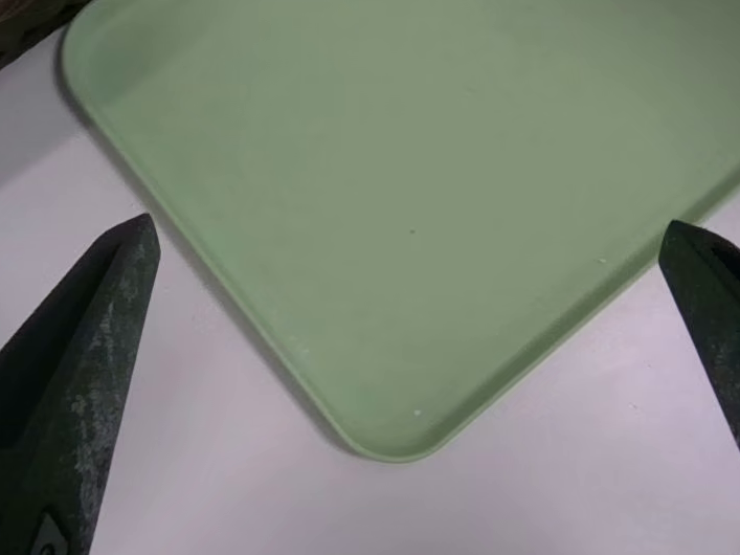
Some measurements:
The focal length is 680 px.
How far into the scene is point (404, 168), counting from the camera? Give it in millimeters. 338 mm
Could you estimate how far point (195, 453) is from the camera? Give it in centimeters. 31.6 cm
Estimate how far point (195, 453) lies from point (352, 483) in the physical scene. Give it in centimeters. 7.5 cm
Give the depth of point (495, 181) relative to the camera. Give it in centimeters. 34.3 cm
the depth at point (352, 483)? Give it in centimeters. 32.3 cm
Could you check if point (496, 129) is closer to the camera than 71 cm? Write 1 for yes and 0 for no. 1
